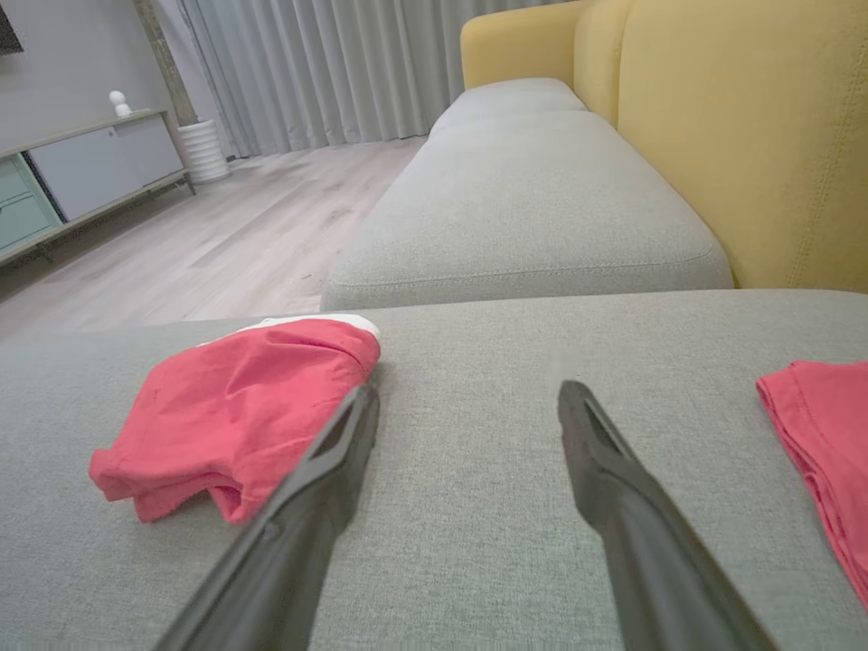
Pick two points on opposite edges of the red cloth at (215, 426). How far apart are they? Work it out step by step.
True size: about 14.7 cm
Edge pixels: (139, 518), (306, 318)
Apparent size = sqrt((306 - 139)^2 + (518 - 318)^2) = 261 px
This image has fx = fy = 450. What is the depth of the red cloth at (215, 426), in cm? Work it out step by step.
Depth = focal length * true size / apparent size = 450 * 14.7 / 261 = 25.3 cm
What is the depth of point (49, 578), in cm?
23.1
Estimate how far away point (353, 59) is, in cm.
305.9
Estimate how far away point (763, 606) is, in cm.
18.2
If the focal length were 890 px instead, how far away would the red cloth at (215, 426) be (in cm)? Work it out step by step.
Depth = focal length * true size / apparent size = 890 * 14.7 / 261 = 50.1 cm
